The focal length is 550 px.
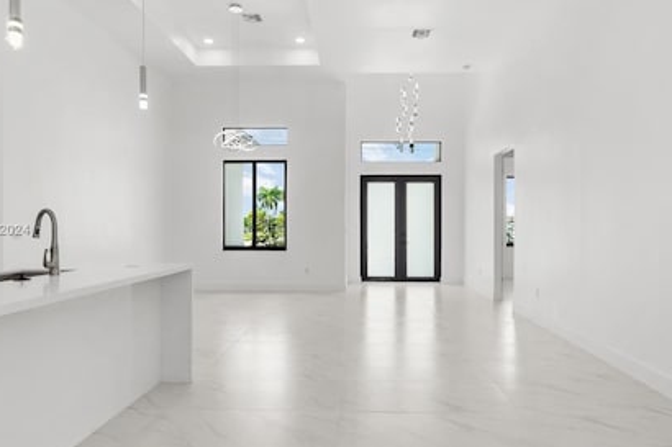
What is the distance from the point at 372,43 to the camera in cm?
692

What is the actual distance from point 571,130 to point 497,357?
227cm

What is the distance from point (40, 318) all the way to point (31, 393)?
1.08ft

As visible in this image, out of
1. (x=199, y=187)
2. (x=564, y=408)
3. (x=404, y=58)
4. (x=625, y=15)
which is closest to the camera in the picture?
(x=564, y=408)

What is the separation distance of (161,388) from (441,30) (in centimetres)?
498

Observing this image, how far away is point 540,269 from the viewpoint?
600 centimetres

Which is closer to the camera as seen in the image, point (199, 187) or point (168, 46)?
point (168, 46)

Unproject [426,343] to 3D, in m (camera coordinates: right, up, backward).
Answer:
(0.86, -1.13, -5.14)

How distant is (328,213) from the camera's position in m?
9.38

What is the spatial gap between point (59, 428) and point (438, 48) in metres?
6.11

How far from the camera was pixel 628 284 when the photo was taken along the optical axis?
158 inches

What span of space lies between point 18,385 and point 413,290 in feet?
26.2

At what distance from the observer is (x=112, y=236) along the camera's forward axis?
23.8 ft

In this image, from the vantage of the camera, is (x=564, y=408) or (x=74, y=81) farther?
(x=74, y=81)

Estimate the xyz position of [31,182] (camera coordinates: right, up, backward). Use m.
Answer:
(-3.03, 0.41, -5.50)

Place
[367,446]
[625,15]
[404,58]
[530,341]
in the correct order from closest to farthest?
[367,446]
[625,15]
[530,341]
[404,58]

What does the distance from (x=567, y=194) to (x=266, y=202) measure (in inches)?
219

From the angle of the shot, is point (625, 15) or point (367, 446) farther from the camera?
point (625, 15)

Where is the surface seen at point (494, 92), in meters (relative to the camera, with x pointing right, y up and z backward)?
(2.36, 1.96, -8.12)

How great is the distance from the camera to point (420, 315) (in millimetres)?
6887

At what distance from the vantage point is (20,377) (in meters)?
2.34

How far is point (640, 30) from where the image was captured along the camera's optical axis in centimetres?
394

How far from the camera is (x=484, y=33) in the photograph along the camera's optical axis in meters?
6.55
